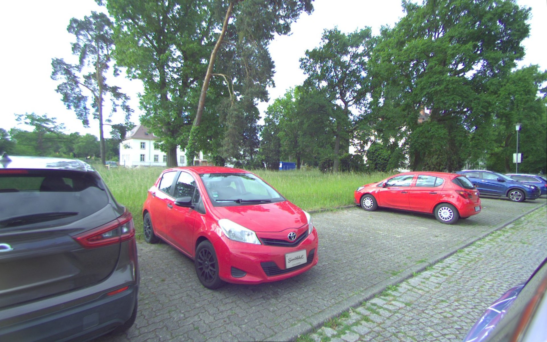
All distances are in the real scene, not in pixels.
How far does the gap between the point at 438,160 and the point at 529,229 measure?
49.2m

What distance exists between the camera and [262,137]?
2261 inches

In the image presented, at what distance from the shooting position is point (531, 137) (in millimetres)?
57253

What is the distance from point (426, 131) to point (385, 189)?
29271 millimetres

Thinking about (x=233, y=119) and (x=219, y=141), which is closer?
(x=233, y=119)

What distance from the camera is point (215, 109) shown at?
86.6 feet

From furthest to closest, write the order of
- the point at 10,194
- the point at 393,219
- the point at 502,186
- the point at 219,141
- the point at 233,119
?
the point at 219,141, the point at 233,119, the point at 502,186, the point at 393,219, the point at 10,194

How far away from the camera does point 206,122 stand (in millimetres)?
28234

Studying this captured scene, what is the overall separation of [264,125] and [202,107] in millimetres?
30391

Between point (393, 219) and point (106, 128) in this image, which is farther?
point (106, 128)

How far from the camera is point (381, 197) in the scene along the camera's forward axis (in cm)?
985

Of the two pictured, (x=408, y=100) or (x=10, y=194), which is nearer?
(x=10, y=194)

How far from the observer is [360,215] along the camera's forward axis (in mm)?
8860

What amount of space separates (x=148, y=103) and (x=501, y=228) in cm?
3019

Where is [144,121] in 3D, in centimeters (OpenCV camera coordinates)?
(-1316, -471, 2974)

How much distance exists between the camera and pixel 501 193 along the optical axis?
15466mm

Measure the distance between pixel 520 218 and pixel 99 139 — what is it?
42915 mm

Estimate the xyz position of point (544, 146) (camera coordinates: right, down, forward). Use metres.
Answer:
(53.94, -3.91, 55.46)

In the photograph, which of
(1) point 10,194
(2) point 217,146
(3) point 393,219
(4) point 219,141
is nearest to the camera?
(1) point 10,194

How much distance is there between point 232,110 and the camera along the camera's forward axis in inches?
947

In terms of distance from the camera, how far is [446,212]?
8.35m

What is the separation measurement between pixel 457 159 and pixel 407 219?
5104cm

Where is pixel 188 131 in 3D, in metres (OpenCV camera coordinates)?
(-8.32, -3.58, 28.88)
